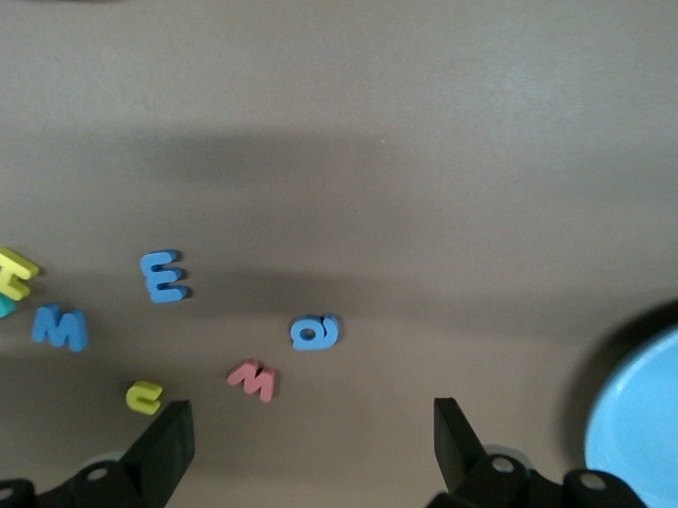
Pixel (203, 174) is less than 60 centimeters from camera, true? Yes
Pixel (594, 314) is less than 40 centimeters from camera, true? Yes
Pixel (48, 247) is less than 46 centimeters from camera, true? Yes
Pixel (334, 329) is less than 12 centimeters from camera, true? No
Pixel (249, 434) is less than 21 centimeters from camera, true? No
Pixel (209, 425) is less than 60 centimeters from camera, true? Yes
